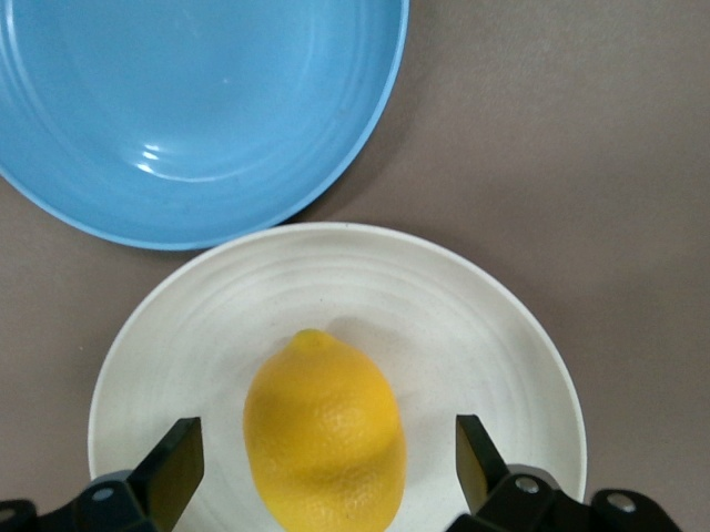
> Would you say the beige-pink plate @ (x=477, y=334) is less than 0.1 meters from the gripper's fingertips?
Yep.
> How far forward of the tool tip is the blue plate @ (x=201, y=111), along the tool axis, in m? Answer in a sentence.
The forward offset of the blue plate @ (x=201, y=111) from the gripper's fingertips along the gripper's axis is 0.047 meters.
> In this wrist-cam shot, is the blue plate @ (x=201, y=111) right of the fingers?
Nope.
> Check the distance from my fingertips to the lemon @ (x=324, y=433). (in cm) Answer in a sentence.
The straight-line distance between the gripper tips and the lemon @ (x=324, y=433) is 1.0 centimeters.
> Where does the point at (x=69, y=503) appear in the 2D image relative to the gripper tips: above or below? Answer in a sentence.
The point at (x=69, y=503) appears below the gripper tips in the 2D image.
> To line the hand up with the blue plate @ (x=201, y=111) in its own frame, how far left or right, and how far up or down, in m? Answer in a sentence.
The alignment correction needed for the blue plate @ (x=201, y=111) in gripper coordinates is 0.060 meters to the left and 0.127 meters up.
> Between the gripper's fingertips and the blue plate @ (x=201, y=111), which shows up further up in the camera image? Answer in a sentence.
In the camera image, the blue plate @ (x=201, y=111) appears further up.
